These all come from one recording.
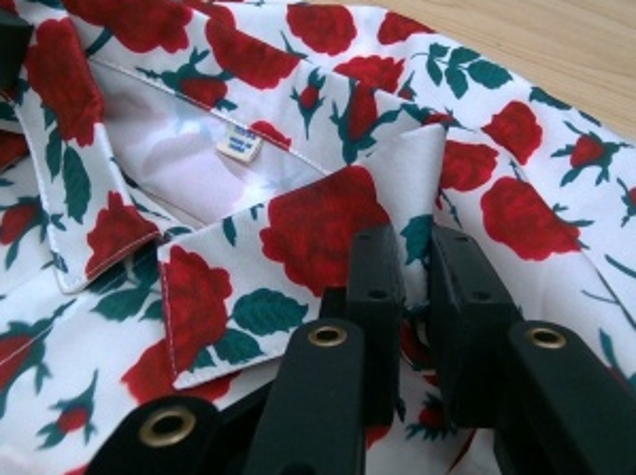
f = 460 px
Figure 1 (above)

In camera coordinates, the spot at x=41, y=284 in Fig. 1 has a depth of 15.2 cm.
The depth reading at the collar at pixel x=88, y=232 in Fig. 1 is 14.9 cm.
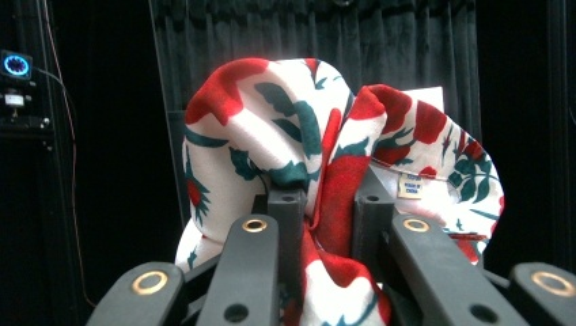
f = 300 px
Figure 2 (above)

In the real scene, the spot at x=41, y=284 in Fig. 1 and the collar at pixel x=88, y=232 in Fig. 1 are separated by 2.2 cm, point to point.
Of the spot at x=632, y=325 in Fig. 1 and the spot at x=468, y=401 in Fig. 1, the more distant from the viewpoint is the spot at x=632, y=325 in Fig. 1.
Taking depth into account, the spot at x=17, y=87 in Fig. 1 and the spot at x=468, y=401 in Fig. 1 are 16.3 cm apart.
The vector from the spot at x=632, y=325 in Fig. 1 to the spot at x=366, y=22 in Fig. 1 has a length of 17.0 cm.
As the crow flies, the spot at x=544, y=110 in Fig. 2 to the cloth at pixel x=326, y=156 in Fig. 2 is 163.0 cm.
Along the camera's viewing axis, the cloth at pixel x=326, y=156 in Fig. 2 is 9.3 cm out.
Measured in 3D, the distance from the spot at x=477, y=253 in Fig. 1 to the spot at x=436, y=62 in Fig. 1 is 13.2 cm.
